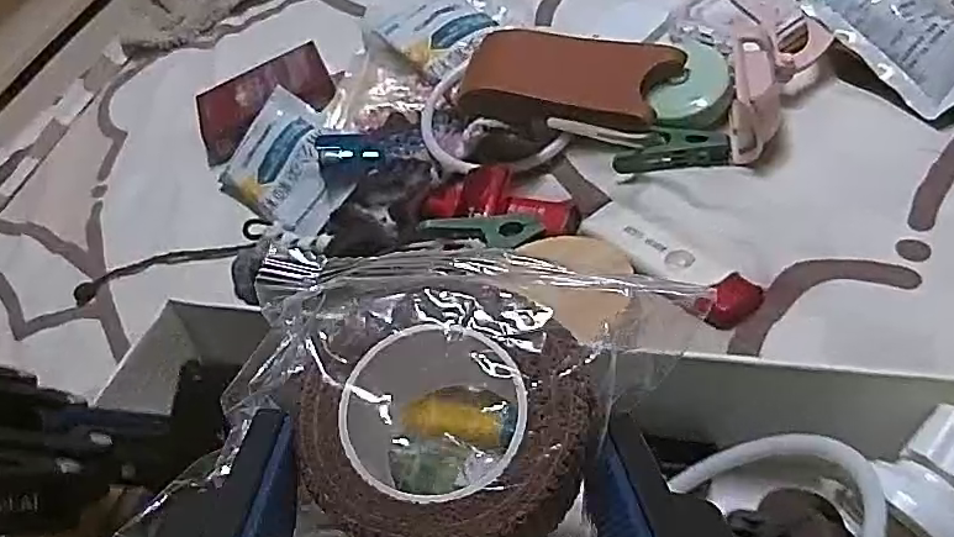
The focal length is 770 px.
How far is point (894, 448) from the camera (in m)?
0.176
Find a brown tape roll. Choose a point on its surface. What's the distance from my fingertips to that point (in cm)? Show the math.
Where the fingertips would meet: pixel (451, 450), depth: about 12.9 cm
Brown tape roll: pixel (463, 532), depth: about 9.9 cm
Forward = object depth - fingertip depth = 9.9 - 12.9 = -3.0 cm
Right of the fingertips: about 0.1 cm
Down from the fingertips: about 0.4 cm
Total distance = sqrt(forward^2 + right^2 + down^2) = sqrt((-3.0)^2 + 0.1^2 + 0.4^2) = 3.0 cm
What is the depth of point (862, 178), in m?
0.278
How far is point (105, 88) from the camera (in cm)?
56.5
